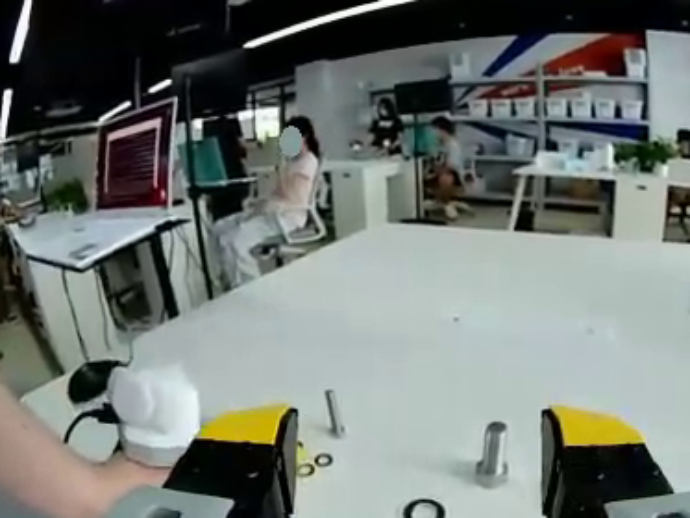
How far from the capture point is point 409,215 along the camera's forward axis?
4327mm

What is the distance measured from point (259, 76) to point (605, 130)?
205.75 inches

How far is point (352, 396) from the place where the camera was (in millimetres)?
431

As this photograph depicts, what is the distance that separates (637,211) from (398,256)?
3.039 m

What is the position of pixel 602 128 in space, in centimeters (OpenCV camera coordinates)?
(310.2, -159.8, 380.8)

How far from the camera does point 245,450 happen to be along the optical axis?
83 millimetres

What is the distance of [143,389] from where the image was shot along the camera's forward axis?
0.796 feet

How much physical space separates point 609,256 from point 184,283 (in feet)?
6.869

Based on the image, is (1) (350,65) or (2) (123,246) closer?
(2) (123,246)

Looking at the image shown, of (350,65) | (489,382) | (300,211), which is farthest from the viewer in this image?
(350,65)

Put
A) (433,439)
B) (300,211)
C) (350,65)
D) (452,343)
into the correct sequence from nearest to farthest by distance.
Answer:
(433,439)
(452,343)
(300,211)
(350,65)

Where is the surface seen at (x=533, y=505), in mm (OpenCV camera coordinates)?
(144, 206, 244)

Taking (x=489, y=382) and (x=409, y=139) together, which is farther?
(x=409, y=139)

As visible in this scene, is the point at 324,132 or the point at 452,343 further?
the point at 324,132

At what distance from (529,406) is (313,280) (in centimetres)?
53.3

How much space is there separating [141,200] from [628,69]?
5.133m

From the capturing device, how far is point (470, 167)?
477.4 cm

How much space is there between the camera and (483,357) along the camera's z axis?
473mm

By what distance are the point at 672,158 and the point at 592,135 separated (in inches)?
64.94

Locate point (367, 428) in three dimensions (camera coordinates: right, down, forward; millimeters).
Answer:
(19, 175, 376)

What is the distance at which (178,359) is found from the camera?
0.538 meters

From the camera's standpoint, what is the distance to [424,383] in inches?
17.32

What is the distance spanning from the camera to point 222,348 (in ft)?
1.854
